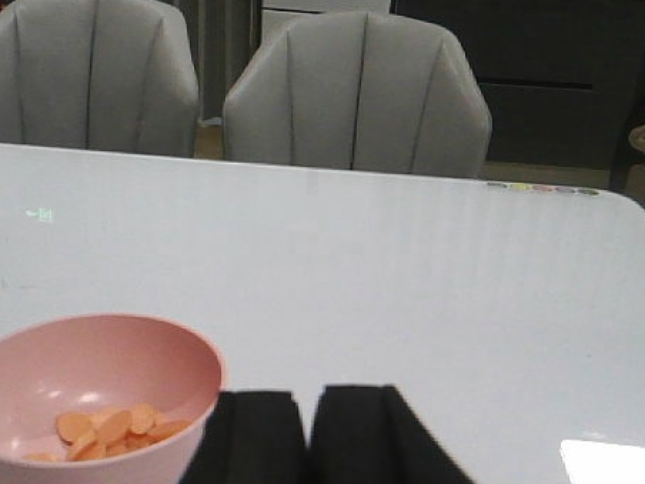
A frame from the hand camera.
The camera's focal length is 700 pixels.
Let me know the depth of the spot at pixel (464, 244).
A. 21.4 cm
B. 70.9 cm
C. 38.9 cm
B.
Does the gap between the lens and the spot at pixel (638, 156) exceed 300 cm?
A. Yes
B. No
B.
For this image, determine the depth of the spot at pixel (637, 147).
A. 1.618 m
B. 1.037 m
A.
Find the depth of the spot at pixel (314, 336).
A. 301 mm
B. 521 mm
B.
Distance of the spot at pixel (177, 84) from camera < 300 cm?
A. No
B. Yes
B.
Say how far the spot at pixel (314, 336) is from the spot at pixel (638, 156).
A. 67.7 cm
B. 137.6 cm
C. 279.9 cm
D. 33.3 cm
B.
